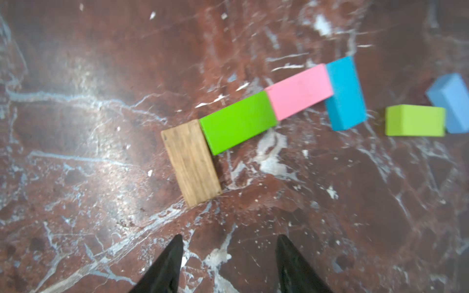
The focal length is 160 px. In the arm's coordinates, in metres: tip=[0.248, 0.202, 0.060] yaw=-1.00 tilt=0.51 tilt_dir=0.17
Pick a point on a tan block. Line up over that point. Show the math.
Tan block: pixel (191, 162)
Spot straight below the gripper: (217, 207)
Offset right in the picture ≈ -0.022 m
Offset up in the picture ≈ 0.039 m
Picture right, in the arm's axes = (cos(yaw), sin(yaw)) = (cos(-1.00), sin(-1.00)) = (0.540, -0.841)
Picture up, in the arm's axes = (-sin(yaw), cos(yaw)) = (0.841, 0.540)
Move = offset right · picture right + offset up · picture up = -0.022 · (0.540, -0.841) + 0.039 · (0.841, 0.540) = (0.021, 0.040) m
New position = tip + move = (0.248, 0.202) + (0.021, 0.040) = (0.269, 0.242) m
Distance to move = √(0.021² + 0.040²) = 0.045 m
Lined up to begin with (within 0.02 m)? 0.045 ≥ 0.02, so no
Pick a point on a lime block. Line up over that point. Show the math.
Lime block: pixel (415, 120)
Spot straight below the gripper: (217, 207)
Offset right in the picture ≈ 0.206 m
Offset up in the picture ≈ 0.079 m
Picture right, in the arm's axes = (cos(yaw), sin(yaw)) = (cos(-1.00), sin(-1.00)) = (0.540, -0.841)
Picture up, in the arm's axes = (-sin(yaw), cos(yaw)) = (0.841, 0.540)
Move = offset right · picture right + offset up · picture up = 0.206 · (0.540, -0.841) + 0.079 · (0.841, 0.540) = (0.178, -0.131) m
New position = tip + move = (0.248, 0.202) + (0.178, -0.131) = (0.426, 0.071) m
Distance to move = √(0.178² + (-0.131)²) = 0.221 m
Lined up to begin with (within 0.02 m)? 0.221 ≥ 0.02, so no
